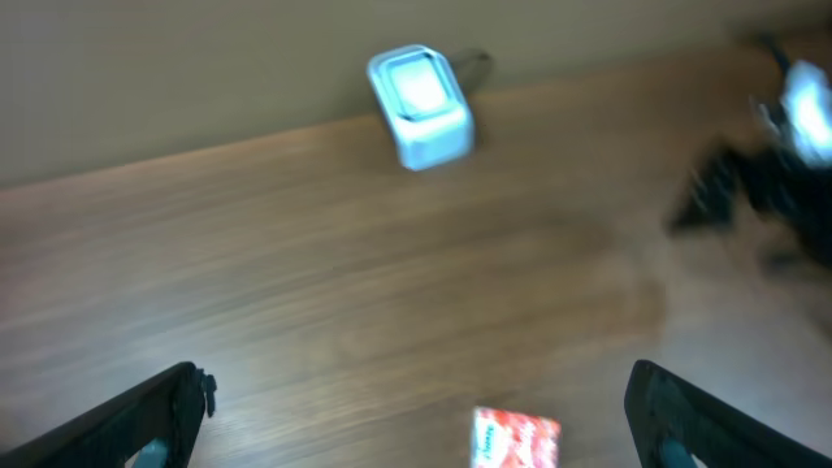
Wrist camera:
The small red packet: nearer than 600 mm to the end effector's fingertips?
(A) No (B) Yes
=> (B)
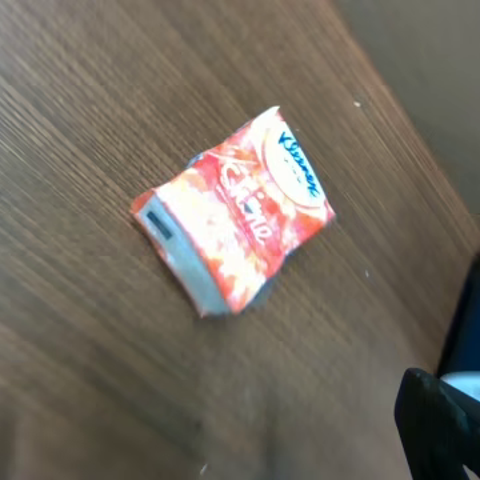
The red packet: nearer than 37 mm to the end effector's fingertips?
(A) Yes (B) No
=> (B)
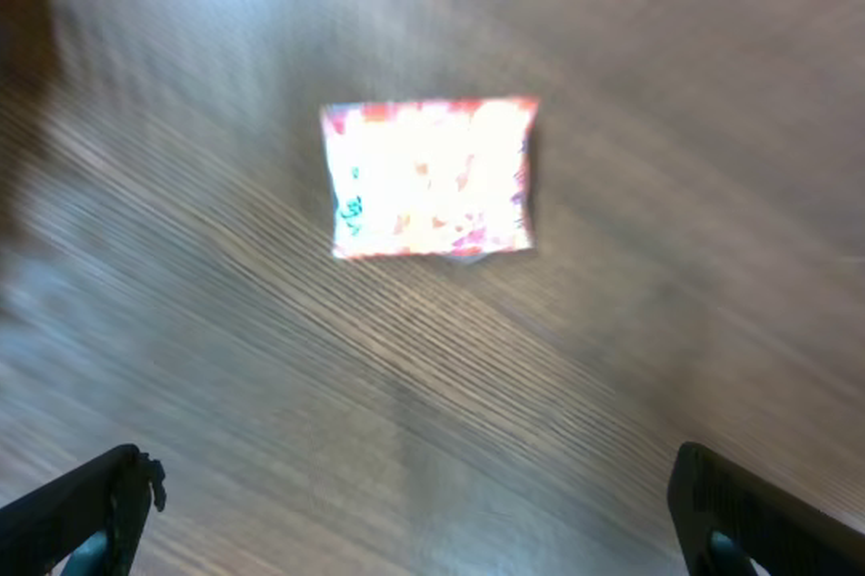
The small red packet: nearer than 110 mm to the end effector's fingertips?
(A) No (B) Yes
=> (A)
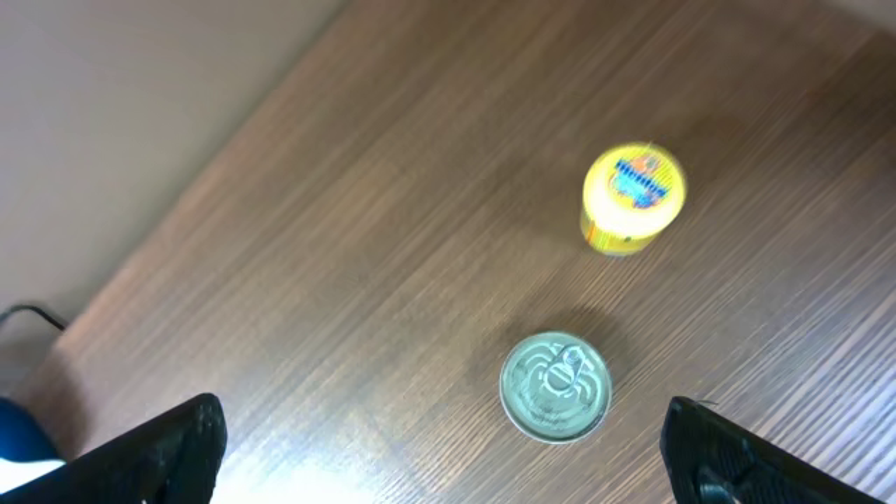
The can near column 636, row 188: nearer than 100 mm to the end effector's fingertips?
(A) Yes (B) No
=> (B)
